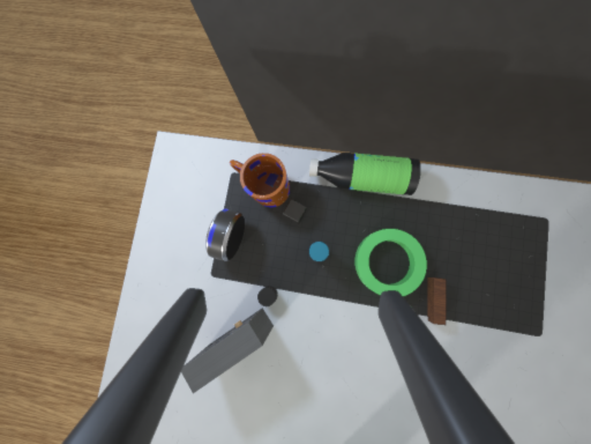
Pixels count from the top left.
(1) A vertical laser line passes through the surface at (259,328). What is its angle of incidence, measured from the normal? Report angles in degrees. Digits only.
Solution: 89
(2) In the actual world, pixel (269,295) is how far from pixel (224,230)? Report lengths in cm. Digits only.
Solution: 13.3
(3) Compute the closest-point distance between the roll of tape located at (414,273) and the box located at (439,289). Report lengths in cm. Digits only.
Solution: 1.5
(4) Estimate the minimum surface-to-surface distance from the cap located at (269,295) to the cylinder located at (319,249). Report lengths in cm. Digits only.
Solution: 8.5
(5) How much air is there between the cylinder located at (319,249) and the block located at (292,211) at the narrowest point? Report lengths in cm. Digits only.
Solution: 4.6
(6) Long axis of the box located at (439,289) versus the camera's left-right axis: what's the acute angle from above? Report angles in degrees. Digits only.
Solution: 86
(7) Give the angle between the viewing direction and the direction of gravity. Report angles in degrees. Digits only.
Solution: 8
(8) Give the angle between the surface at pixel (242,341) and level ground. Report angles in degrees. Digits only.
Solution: 0
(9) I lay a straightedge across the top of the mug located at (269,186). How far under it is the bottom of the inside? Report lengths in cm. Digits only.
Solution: 8.4
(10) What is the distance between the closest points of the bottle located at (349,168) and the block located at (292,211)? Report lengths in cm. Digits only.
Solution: 5.0
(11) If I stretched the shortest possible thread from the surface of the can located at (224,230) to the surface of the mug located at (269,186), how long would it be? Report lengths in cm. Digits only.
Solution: 3.3
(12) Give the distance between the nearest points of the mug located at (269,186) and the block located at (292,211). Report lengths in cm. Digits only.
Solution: 1.1
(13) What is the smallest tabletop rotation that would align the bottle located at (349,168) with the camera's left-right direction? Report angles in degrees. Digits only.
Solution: 7
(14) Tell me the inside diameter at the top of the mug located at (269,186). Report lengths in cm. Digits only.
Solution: 6.3
